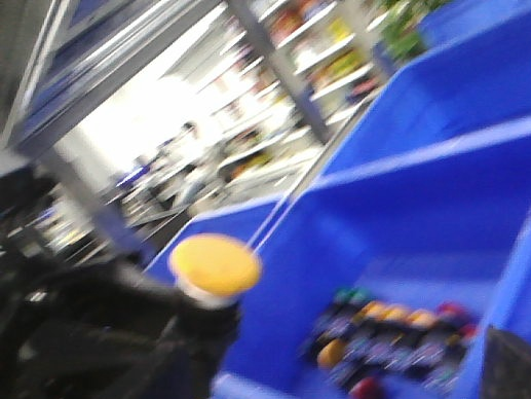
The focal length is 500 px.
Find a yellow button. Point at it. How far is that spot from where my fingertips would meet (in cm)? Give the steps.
Where the fingertips would meet: pixel (338, 374), depth: about 11.7 cm
Yellow button: pixel (216, 262), depth: about 21.5 cm
Forward = object depth - fingertip depth = 21.5 - 11.7 = 9.8 cm
Right of the fingertips: about -4.9 cm
Down from the fingertips: about -2.0 cm
Distance = sqrt(forward^2 + right^2 + down^2) = sqrt(9.8^2 + (-4.9)^2 + (-2.0)^2) = 11.1 cm
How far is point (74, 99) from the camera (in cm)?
93.1
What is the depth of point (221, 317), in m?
0.217
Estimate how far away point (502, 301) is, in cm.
33.0
